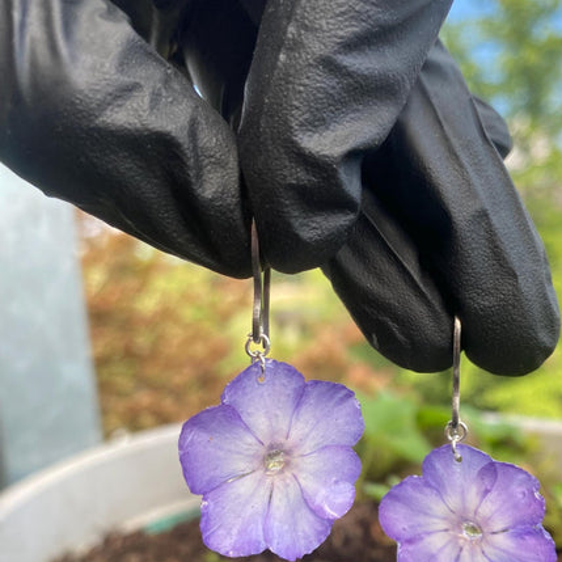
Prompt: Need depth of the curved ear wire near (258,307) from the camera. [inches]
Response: I'd say 6 in.

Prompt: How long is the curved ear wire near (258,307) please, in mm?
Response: 24 mm, roughly.

